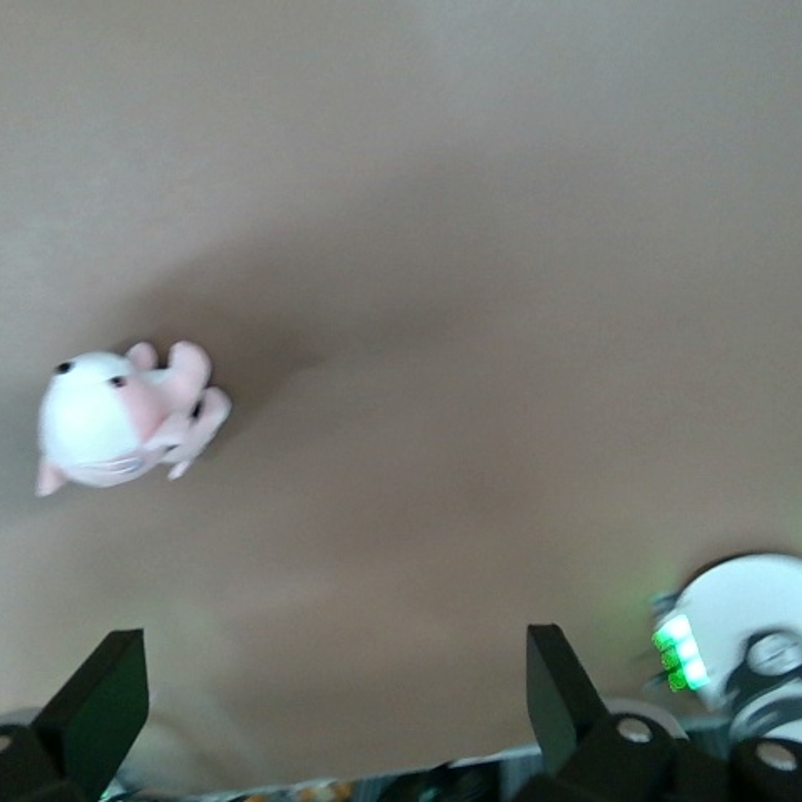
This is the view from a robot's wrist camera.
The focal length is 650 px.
Query: Am I to the right of the toy at (117, 416), meaning I should slide left? (yes/no)
Result: yes
Query: Along the gripper frame's vertical axis, how far is the toy at (117, 416) from where the gripper points?
Result: 0.8 centimeters up
Query: What is the distance between the camera and the toy at (117, 416)?
Result: 52.0 centimeters
